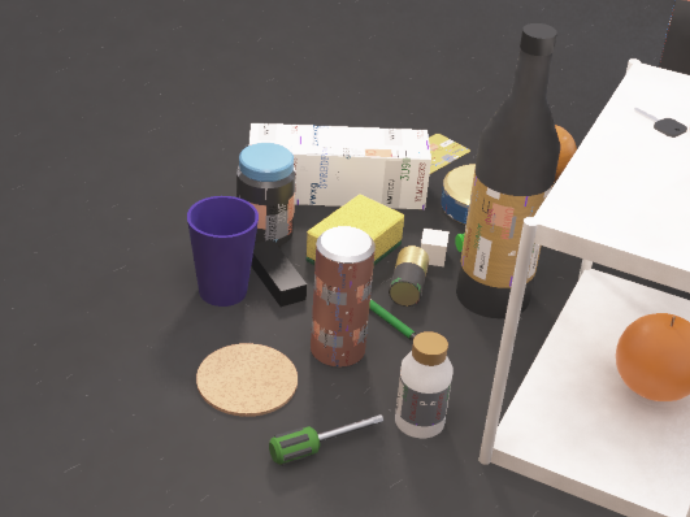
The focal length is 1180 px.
From the camera's viewpoint, the closer of the spot at pixel (278,302) and the bottle at pixel (424,387) is the bottle at pixel (424,387).
Measured from the camera, the screwdriver at pixel (309,441) is 101.9 cm away.
From the lens, the block at pixel (278,273) is about 120.2 cm away.
The coaster at pixel (247,379) is at a depth of 109.9 cm.
The spot at pixel (434,172) has a depth from the camera of 140.7 cm.
The distance between the lens and the spot at pixel (138,196) is 133.0 cm.
A string stretched from the coaster at pixel (247,379) to the block at pixel (278,273) would measure 14.4 cm.
